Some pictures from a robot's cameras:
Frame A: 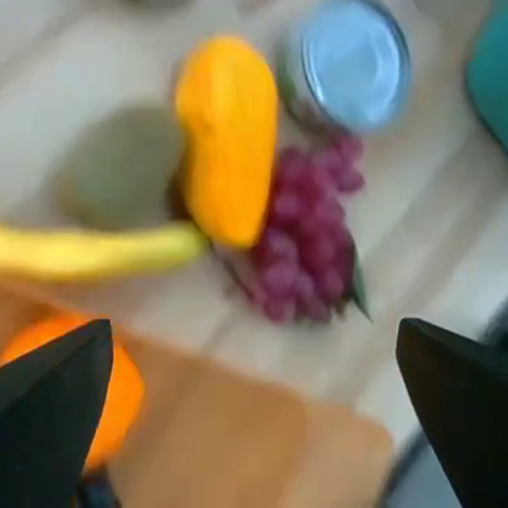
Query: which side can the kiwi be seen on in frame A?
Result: Left.
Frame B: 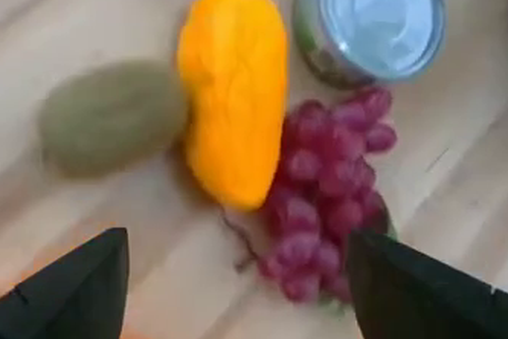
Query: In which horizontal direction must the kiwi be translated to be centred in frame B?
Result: Right.
